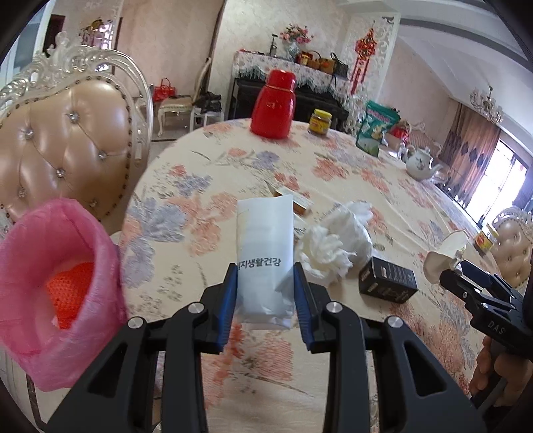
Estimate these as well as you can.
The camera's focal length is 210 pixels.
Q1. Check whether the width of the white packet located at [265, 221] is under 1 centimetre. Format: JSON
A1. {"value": false}

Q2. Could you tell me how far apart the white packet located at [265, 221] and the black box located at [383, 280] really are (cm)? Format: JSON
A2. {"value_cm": 19.8}

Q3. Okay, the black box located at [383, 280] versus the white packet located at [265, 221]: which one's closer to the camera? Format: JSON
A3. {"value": "white packet"}

